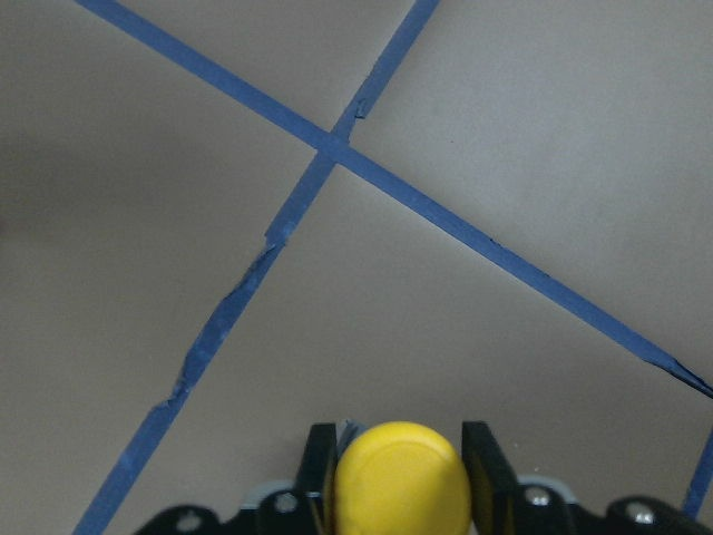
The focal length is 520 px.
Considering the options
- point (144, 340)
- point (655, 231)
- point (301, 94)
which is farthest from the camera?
point (655, 231)

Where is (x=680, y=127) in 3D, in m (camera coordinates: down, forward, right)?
(-0.074, 0.273, 0.170)

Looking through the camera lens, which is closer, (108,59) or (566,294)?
(108,59)

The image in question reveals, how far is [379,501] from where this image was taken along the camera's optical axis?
13.9 cm

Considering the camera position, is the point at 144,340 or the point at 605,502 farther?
the point at 605,502

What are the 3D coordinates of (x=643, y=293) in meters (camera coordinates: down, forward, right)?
(0.013, 0.258, 0.142)

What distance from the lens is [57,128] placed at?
0.697ft

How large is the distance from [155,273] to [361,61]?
0.133 meters

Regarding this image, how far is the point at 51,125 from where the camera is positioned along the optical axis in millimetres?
212

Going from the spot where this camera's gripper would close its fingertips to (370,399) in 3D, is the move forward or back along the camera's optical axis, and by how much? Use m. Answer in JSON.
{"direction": "forward", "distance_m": 0.065}

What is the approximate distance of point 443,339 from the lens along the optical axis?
0.235 m

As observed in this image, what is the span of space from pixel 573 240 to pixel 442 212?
0.068m

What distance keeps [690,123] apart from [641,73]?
0.038 m

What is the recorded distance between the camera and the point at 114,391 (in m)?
0.206

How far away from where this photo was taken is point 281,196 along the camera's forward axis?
22.8 cm

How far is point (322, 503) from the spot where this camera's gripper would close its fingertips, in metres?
0.044

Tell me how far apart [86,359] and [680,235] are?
28.5cm

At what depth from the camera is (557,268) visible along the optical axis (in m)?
0.250

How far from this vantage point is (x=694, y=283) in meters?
0.264

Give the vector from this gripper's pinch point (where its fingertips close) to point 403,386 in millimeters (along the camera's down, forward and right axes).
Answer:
(-5, 69, 8)

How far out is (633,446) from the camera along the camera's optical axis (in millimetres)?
247

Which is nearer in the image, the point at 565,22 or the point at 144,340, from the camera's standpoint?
the point at 144,340

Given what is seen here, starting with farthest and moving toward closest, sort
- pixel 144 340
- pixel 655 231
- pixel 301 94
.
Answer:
pixel 655 231, pixel 301 94, pixel 144 340

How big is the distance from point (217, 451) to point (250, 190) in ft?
0.362

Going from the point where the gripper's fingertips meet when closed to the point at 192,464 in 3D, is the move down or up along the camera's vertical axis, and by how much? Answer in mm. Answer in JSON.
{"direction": "down", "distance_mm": 22}

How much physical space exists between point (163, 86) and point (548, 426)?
0.230m

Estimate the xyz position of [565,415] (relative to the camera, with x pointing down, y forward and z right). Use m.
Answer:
(0.069, 0.242, 0.097)
